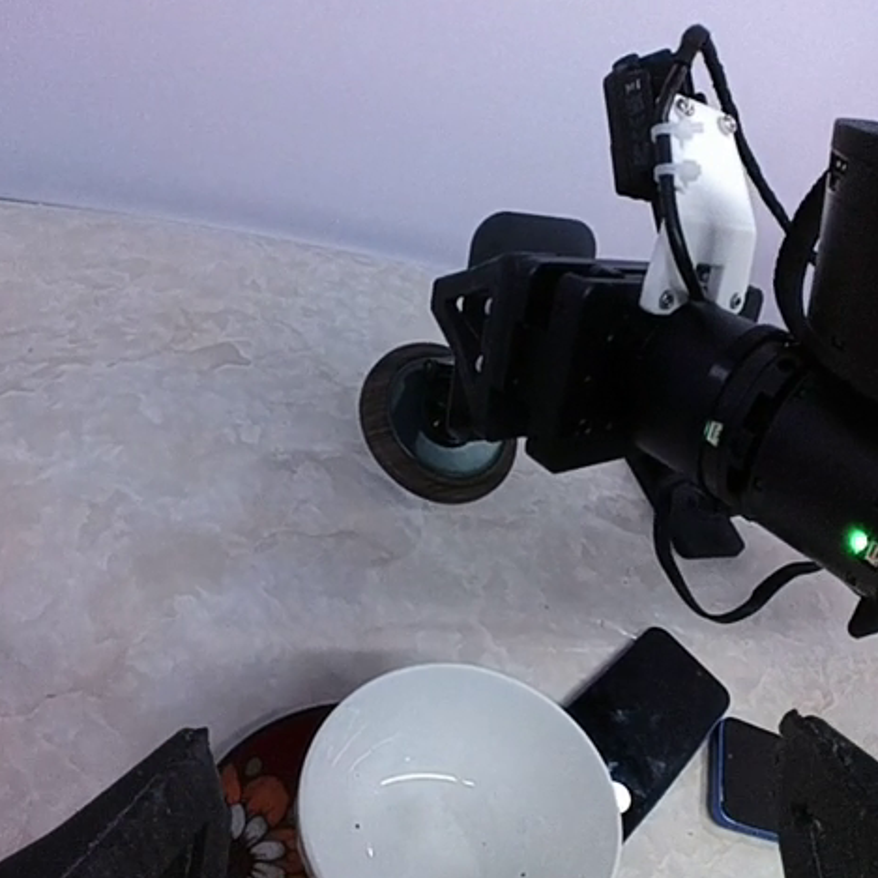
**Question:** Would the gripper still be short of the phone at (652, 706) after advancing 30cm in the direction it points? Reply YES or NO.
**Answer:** NO

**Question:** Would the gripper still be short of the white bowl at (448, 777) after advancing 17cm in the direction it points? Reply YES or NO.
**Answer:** NO

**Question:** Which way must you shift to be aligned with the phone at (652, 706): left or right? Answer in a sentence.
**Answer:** For alignment with the phone at (652, 706), the direction of travel is right.

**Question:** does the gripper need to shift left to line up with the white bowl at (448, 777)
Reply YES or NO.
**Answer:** YES

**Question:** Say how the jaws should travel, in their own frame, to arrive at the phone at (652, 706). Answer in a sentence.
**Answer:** The fingertips will meet the phone at (652, 706) after a gripper-frame move of 8.9cm right, 19.5cm down and 17.8cm forward.

